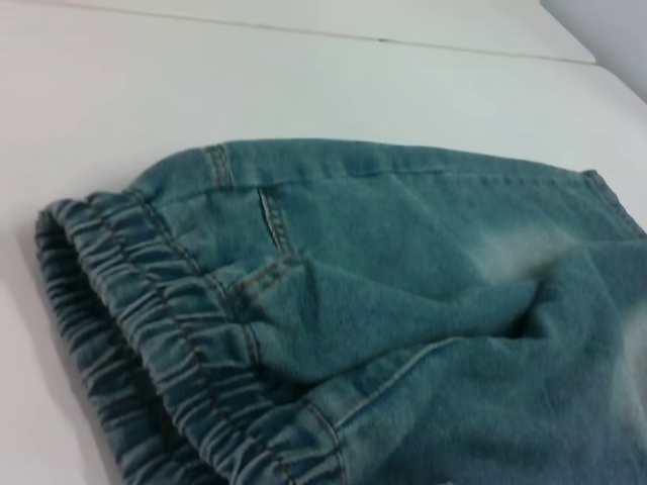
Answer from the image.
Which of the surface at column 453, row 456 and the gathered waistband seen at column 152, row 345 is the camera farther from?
surface at column 453, row 456
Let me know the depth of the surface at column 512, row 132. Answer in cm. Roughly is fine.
55
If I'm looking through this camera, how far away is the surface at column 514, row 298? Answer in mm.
335
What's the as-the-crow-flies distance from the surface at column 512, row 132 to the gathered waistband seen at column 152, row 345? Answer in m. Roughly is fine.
0.42
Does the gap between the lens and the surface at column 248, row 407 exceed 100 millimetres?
Yes
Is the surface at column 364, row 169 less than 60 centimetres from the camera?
Yes
